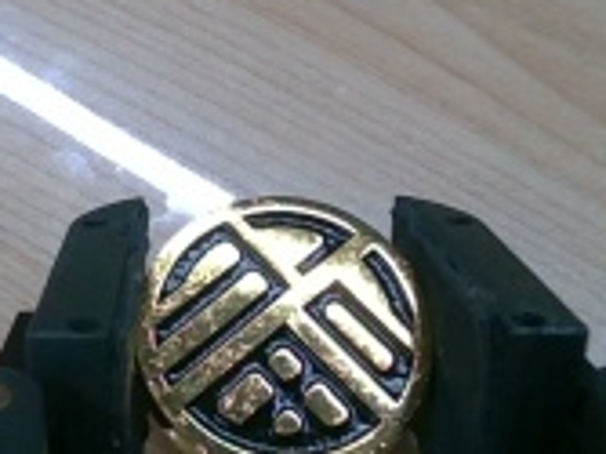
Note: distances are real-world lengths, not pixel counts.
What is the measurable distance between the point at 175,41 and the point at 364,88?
1.37 inches

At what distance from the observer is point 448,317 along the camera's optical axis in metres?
0.080

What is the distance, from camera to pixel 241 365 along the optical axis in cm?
7.7

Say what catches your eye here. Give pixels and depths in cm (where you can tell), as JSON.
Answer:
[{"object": "clear lid", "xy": [557, 136]}, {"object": "round black-and-gold knob", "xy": [281, 350], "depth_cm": 7.7}]

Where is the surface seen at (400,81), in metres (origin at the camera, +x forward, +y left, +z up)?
(0.140, -0.017, 0.025)

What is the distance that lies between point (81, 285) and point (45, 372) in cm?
1.1

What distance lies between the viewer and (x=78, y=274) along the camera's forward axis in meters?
0.077

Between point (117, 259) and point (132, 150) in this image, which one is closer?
point (117, 259)

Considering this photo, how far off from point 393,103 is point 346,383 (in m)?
0.072

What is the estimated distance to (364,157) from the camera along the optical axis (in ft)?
0.435

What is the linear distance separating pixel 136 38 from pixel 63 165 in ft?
0.095

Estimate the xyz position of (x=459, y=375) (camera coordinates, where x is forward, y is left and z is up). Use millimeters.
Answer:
(77, -14, -14)

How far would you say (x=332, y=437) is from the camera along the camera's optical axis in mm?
75

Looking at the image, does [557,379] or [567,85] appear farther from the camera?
[567,85]

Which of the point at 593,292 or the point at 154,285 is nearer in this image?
the point at 154,285

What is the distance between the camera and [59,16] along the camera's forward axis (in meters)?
0.141

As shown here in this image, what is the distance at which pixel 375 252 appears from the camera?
8.3 cm

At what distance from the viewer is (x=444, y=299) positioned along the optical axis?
81mm
